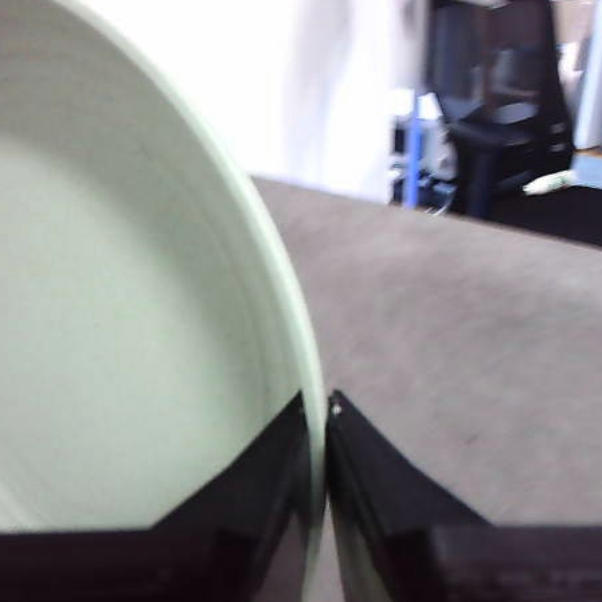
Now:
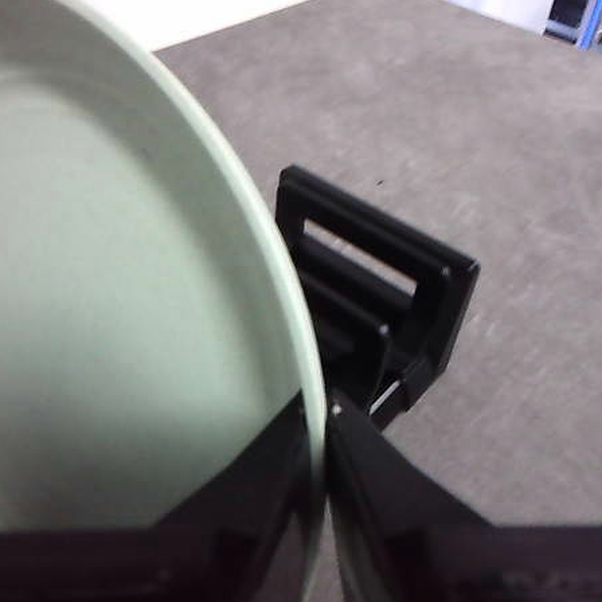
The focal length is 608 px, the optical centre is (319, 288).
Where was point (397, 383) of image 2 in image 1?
hidden
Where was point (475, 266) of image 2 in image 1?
hidden
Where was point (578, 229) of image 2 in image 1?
[377, 352]
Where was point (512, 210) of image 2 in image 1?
[328, 347]
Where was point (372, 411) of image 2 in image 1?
hidden
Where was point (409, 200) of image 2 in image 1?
hidden
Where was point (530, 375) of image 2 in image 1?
hidden
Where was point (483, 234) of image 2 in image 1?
hidden
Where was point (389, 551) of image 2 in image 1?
on the gripper
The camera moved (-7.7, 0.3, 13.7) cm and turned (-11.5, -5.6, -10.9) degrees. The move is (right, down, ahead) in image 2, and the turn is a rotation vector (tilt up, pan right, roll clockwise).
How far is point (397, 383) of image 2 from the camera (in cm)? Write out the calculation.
In image 1: hidden, so can't triangulate
Depth by eye ≈ 30.7 cm
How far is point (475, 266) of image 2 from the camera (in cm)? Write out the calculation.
In image 1: hidden, so can't triangulate
Depth by eye ≈ 28.7 cm
